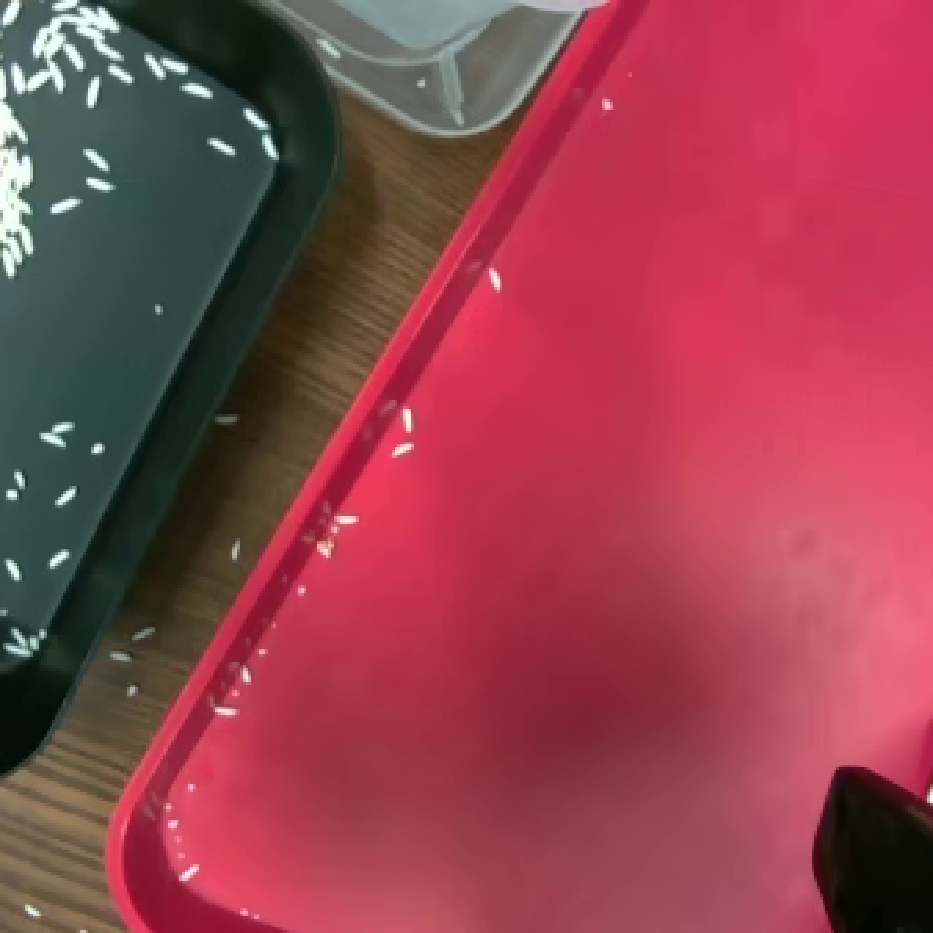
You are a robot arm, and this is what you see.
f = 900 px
- I want to know how far the black tray at 142,415 is from the camera. Give it in centimetres. Leave out the unit.
= 23.1
- How far does the black tray at 142,415 sit to either side of the jaws in centimetres? Leave out the unit. Positive means right.
= -6.3
